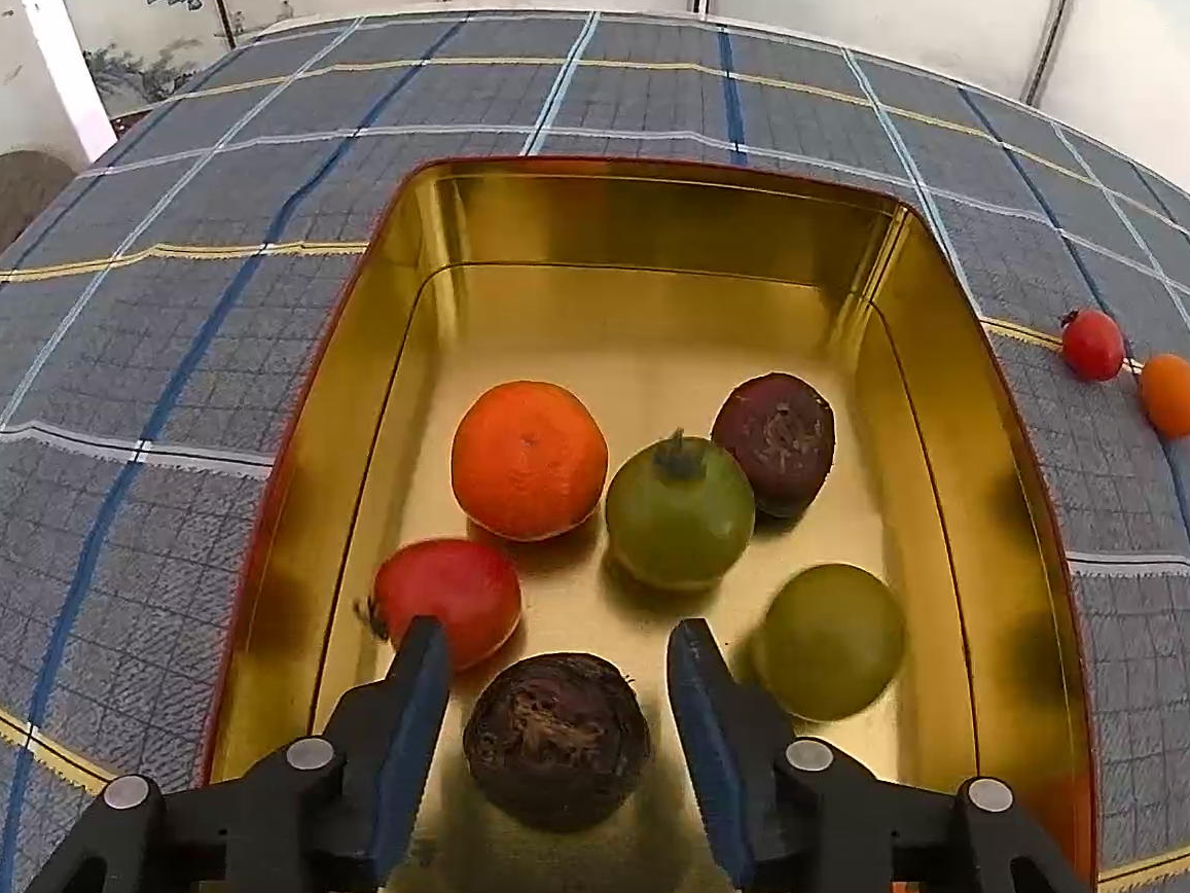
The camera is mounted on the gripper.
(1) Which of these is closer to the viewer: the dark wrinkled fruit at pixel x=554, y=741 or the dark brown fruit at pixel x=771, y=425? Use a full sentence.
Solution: Between the dark wrinkled fruit at pixel x=554, y=741 and the dark brown fruit at pixel x=771, y=425, the one closer to the camera is the dark wrinkled fruit.
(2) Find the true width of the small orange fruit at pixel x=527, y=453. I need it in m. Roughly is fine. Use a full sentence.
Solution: The small orange fruit at pixel x=527, y=453 has a width of 0.04 meters.
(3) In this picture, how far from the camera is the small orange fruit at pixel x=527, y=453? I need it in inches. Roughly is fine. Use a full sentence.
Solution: The small orange fruit at pixel x=527, y=453 has a depth from the camera of 6 inches.
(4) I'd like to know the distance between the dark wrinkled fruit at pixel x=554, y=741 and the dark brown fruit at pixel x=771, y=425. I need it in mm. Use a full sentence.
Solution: Measured in 3D, the distance from the dark wrinkled fruit at pixel x=554, y=741 to the dark brown fruit at pixel x=771, y=425 is 97 millimeters.
